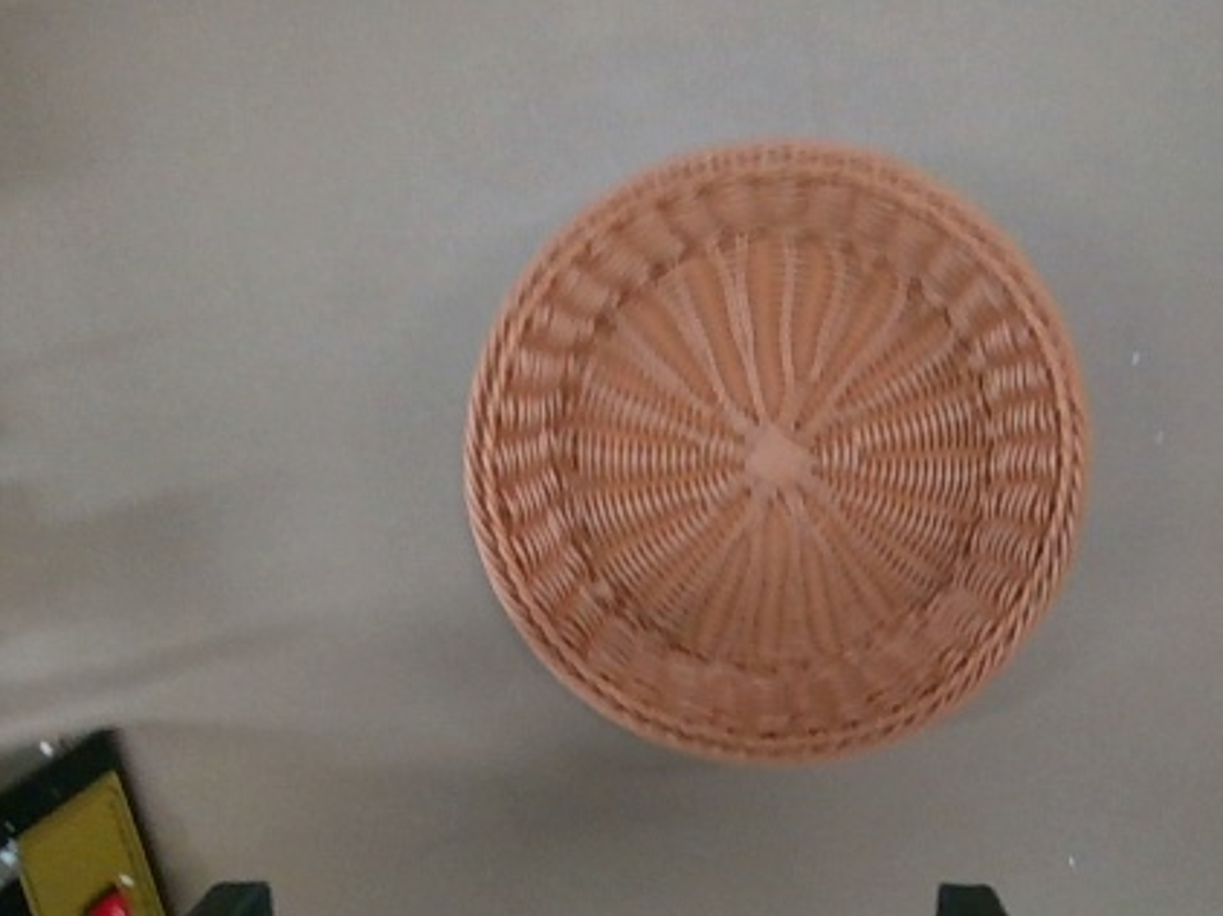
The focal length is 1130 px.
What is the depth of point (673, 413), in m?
0.566
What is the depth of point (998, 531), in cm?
55.7
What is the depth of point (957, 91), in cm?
55.3
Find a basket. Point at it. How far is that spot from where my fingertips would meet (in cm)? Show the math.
Where the fingertips would meet: at (614, 903), depth ~ 16.3 cm
Basket: at (778, 447), depth ~ 56.7 cm
Forward = object depth - fingertip depth = 56.7 - 16.3 = 40.4 cm
Right of the fingertips ~ 5.3 cm
Down from the fingertips ~ -10.0 cm
Straight-line distance = sqrt(forward**2 + right**2 + down**2) = sqrt(40.4**2 + 5.3**2 + (-10.0)**2) = 42.0 cm
